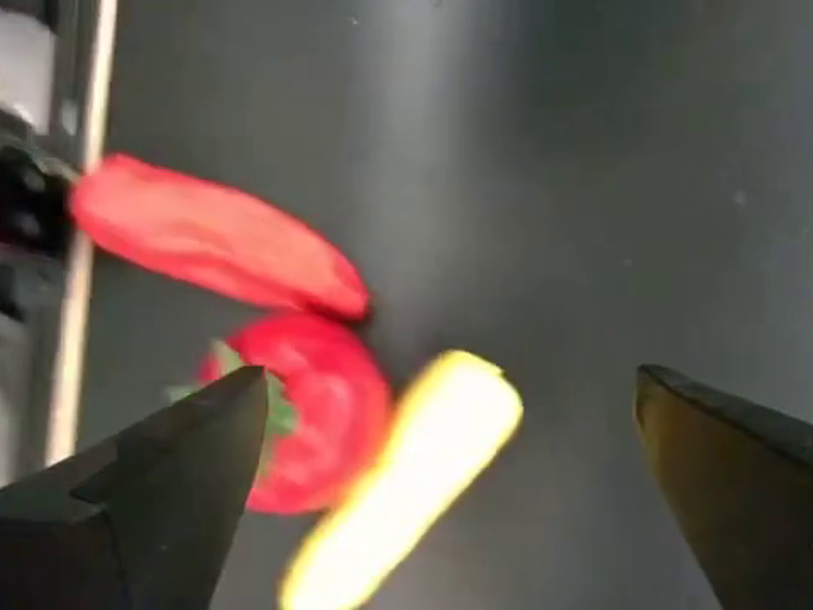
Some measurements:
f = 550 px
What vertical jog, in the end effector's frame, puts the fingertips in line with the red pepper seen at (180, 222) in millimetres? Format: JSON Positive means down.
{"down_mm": -11}

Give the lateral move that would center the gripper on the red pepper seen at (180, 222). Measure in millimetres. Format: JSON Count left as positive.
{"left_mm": 99}

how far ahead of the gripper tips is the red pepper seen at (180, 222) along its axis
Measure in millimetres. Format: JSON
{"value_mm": 110}

